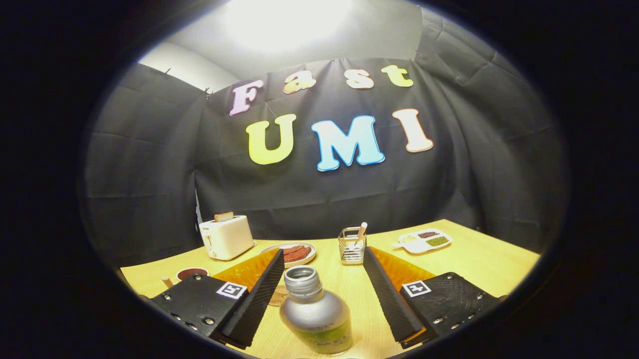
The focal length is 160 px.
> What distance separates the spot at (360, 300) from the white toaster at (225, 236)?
50.2 cm
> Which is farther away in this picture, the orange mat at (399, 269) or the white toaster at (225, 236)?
the white toaster
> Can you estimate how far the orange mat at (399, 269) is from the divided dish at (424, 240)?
43.6 cm
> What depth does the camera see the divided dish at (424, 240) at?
41.9 cm
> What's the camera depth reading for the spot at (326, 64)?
86.8 cm
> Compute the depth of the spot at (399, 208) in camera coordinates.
71.6 cm
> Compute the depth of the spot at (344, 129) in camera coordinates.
79.3 cm
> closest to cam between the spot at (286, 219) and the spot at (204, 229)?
the spot at (204, 229)
